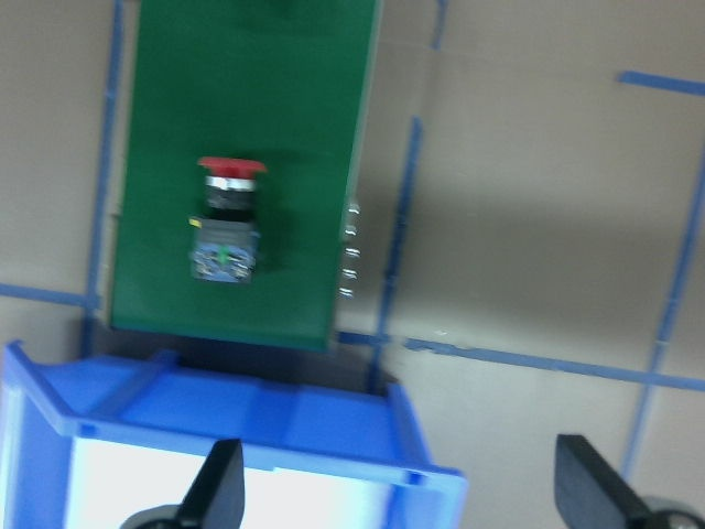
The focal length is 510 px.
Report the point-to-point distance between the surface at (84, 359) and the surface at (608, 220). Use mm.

447

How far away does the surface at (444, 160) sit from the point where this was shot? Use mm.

407

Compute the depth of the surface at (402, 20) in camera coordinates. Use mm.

391

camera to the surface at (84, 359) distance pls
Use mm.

423

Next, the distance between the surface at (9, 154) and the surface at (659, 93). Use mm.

515

